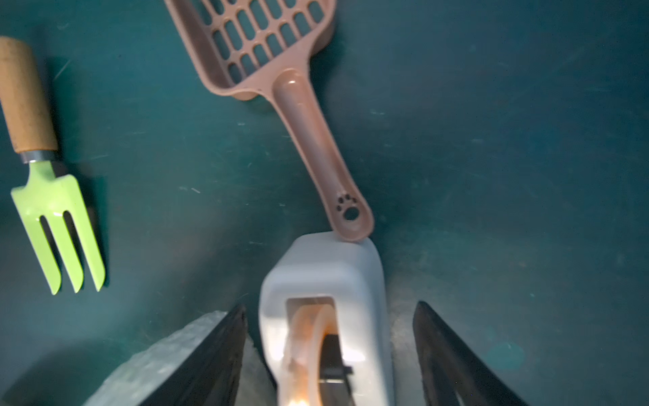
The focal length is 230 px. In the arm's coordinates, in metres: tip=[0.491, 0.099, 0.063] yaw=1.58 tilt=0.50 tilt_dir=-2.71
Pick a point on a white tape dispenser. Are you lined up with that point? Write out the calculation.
White tape dispenser: pixel (326, 274)
Spot straight below the gripper: (325, 324)
Error right in the image ≈ -0.001 m
Error up in the image ≈ 0.020 m
Image right, in the arm's axes = (cos(yaw), sin(yaw)) = (cos(1.58), sin(1.58)) = (-0.009, 1.000)
Image up, in the arm's axes = (-sin(yaw), cos(yaw)) = (-1.000, -0.009)
Move = error right × image right + error up × image up = -0.001 × (-0.009, 1.000) + 0.020 × (-1.000, -0.009) = (-0.020, -0.001) m
Target = tip + move = (0.491, 0.099) + (-0.020, -0.001) = (0.471, 0.098) m
Length of the move = √((-0.020)² + (-0.001)²) = 0.02002 m
Lined up (within 0.02 m)? 0.02002 ≥ 0.02, so no
